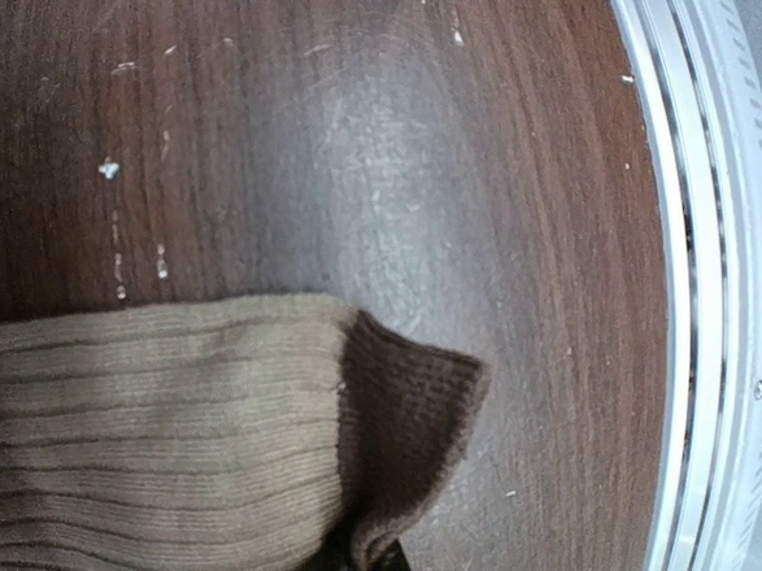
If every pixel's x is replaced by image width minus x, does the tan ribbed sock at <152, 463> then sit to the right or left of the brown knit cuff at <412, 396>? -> Right
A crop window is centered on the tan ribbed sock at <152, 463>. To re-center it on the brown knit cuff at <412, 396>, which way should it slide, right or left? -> Right
